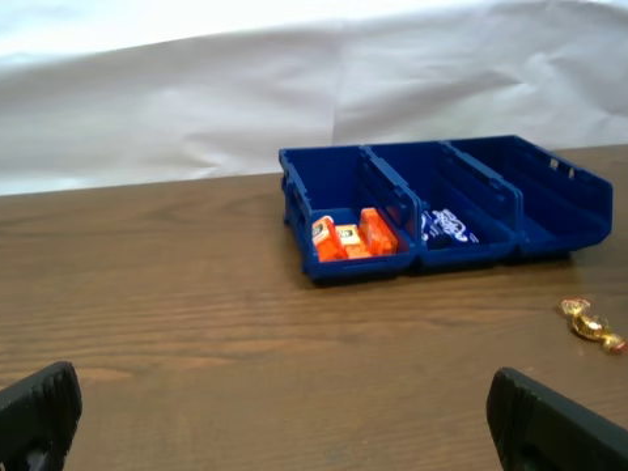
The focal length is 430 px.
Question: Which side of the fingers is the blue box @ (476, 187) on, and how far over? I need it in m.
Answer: 0.185 meters right

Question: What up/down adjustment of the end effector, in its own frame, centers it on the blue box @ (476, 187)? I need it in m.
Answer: 0.076 meters down

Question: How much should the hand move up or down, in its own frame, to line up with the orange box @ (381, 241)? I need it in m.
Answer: 0.111 meters down

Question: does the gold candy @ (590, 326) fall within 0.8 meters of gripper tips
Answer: Yes

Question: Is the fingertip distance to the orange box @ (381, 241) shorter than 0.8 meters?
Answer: Yes

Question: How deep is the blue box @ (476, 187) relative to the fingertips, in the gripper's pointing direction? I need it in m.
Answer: 0.354 meters

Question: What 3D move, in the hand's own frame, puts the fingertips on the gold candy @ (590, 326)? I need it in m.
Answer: 0.236 meters right; 0.137 meters down; 0.210 meters forward

